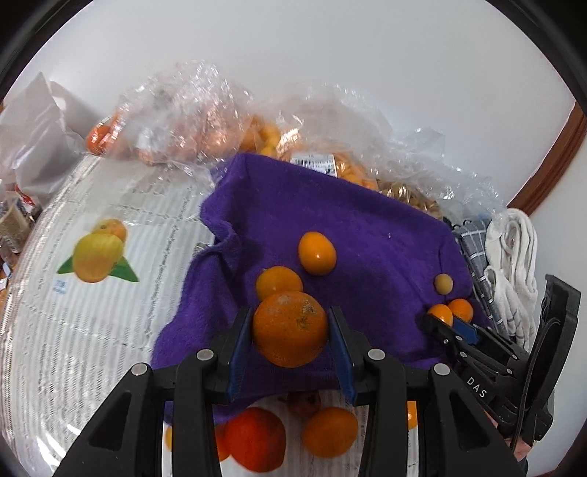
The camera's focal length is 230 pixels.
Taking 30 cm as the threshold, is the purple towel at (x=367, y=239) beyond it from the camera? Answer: No.
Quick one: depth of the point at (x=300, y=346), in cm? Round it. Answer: 10
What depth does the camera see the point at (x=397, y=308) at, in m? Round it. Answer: 0.21
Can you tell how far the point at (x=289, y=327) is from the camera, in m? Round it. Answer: 0.10
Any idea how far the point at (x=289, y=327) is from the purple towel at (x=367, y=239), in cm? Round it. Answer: 19
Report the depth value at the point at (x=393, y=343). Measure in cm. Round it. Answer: 19
